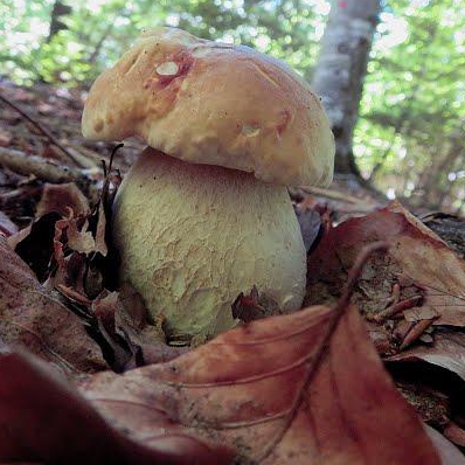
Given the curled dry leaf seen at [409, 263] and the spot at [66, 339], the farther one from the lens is the curled dry leaf seen at [409, 263].
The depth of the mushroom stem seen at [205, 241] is 183 millimetres.
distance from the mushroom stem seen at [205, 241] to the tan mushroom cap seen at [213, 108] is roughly 47 millimetres
